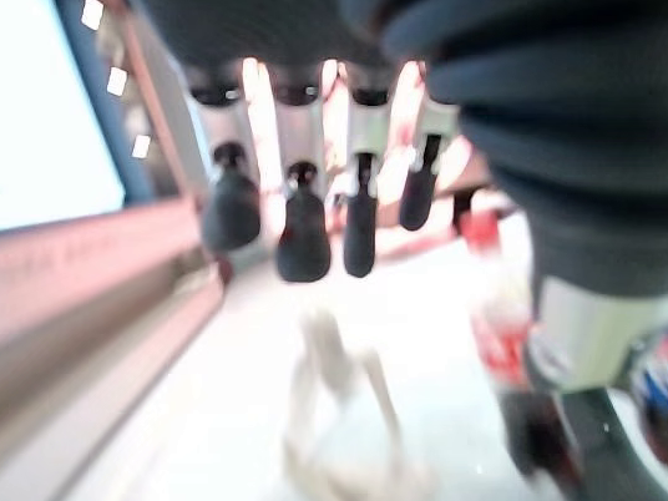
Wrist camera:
What's the depth to the spot at (289, 67)? Reply in plain English.

The spot at (289, 67) sits about 0.081 m away.

From this vantage point, how far off is the spot at (527, 36)? Reply in plain English.

About 0.047 m from the camera.

What's the camera's distance to the spot at (587, 333)? Reply in plain English.

The camera is 0.104 m from the spot at (587, 333).

Find which of the spot at (364, 141) and the spot at (178, 4) lies farther from the camera. Reply in plain English.

Farther: the spot at (364, 141)

Kindly provide the distance between the spot at (622, 305) and the spot at (527, 36). Reply in plain English.

I get 0.073 m.

What's the distance to the spot at (646, 258) from the camera position? Reply in plain English.

Somewhere near 0.074 m.

Give the depth of the spot at (622, 305) relative to the camera. Reply in plain English.

The depth is 0.090 m.

